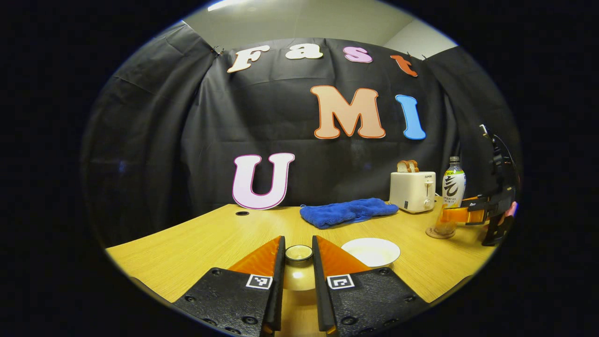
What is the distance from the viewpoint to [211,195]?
0.646 metres

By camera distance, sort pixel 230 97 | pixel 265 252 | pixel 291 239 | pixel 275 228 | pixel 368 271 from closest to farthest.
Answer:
pixel 368 271
pixel 265 252
pixel 291 239
pixel 275 228
pixel 230 97

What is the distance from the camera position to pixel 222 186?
67.8 cm

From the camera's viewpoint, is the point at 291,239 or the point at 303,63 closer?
the point at 291,239

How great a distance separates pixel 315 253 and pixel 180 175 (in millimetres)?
709

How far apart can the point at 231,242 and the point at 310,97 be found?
73.0 cm

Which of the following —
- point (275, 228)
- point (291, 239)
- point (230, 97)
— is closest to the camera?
point (291, 239)

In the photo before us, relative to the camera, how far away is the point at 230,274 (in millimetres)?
61

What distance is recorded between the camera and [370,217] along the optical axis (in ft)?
1.435

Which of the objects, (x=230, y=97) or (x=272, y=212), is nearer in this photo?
(x=272, y=212)

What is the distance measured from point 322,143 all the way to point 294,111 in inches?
8.80

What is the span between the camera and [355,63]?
62.0cm

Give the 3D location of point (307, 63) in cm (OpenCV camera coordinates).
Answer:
(5.1, -69.4, 65.0)

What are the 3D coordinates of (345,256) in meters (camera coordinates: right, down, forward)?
(0.037, 0.078, 0.098)

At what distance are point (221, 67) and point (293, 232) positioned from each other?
112.7cm

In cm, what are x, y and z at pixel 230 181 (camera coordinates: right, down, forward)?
(-33.3, 6.1, 67.9)

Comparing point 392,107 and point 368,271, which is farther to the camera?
point 392,107

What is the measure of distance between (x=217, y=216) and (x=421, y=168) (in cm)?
96.8

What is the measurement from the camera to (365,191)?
639mm

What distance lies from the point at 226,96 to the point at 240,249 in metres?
0.845

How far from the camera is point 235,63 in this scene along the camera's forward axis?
2.278 feet

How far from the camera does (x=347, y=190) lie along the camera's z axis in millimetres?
651

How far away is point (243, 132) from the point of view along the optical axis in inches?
26.99
